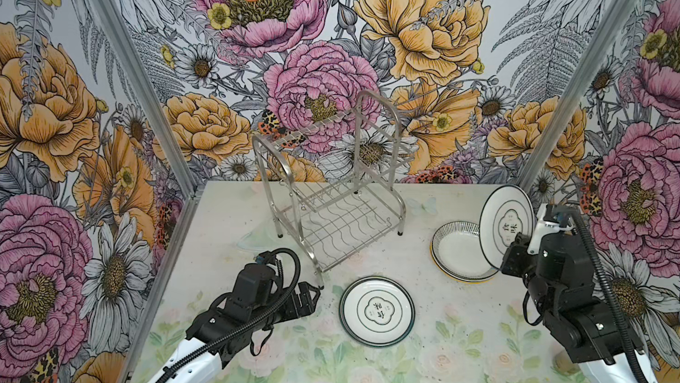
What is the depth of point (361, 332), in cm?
86.8
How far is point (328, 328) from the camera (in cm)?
91.5
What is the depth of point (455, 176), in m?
1.263
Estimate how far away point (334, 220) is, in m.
1.077
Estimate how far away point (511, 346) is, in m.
0.880
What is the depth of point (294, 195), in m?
0.773
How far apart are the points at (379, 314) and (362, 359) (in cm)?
11.8
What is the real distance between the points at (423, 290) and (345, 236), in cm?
27.0
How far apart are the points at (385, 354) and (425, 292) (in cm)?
21.6
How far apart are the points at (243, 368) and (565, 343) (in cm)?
68.6
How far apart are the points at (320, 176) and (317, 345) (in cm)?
58.5
